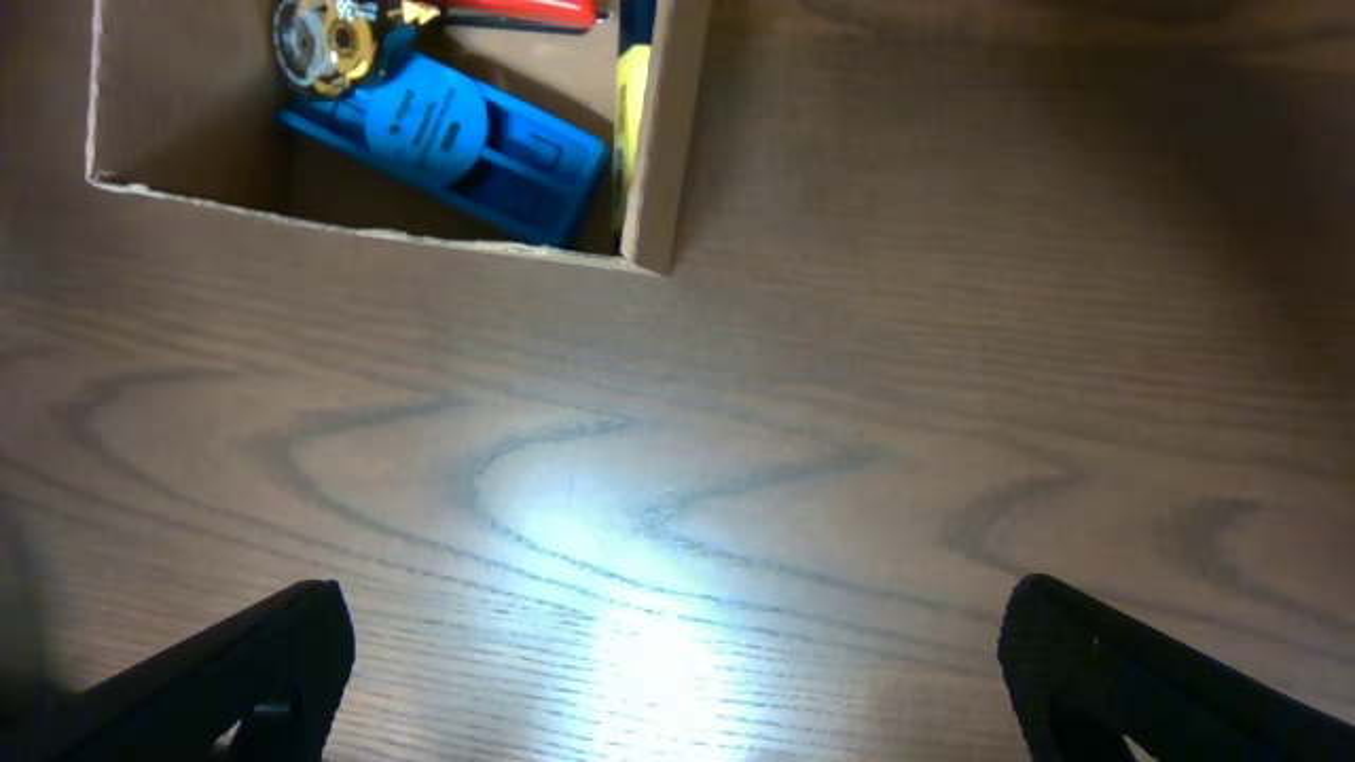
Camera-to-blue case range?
28.6cm
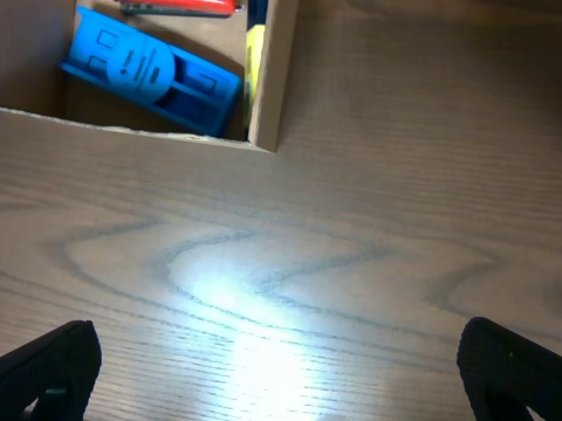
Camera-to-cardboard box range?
26.1cm
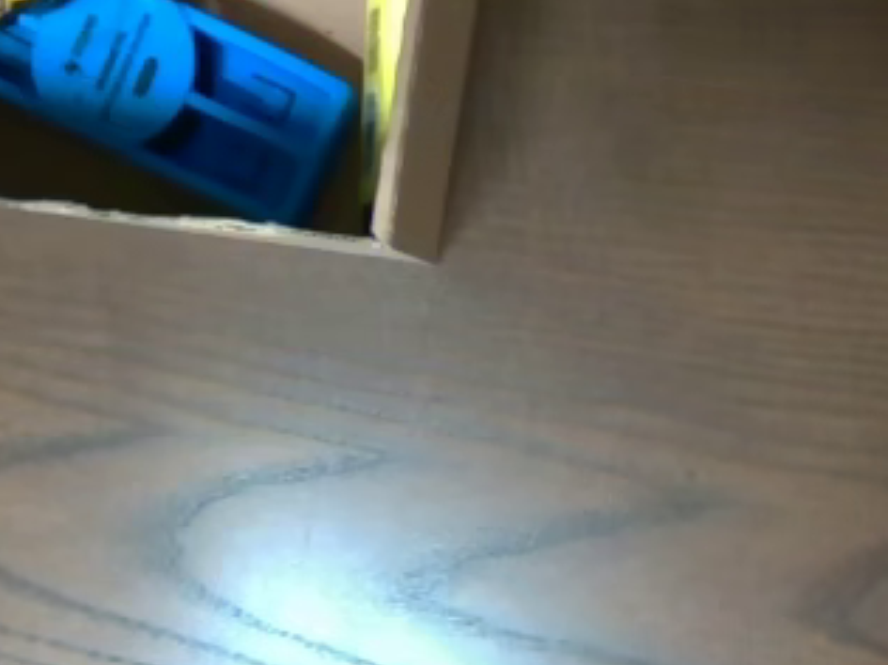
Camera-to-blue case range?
28.6cm
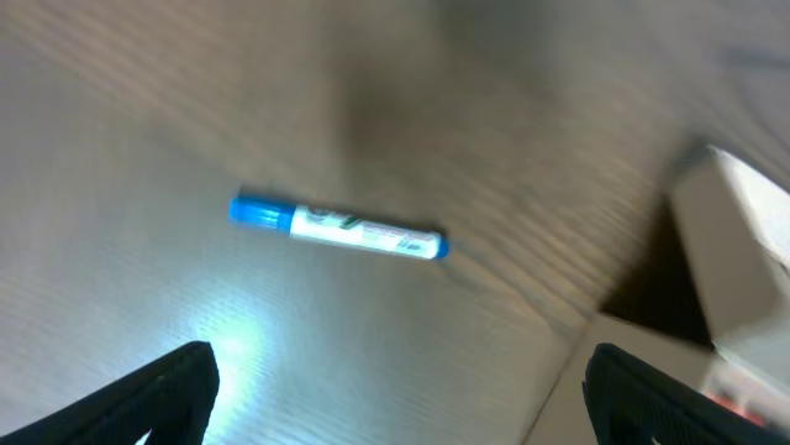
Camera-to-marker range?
25.4cm
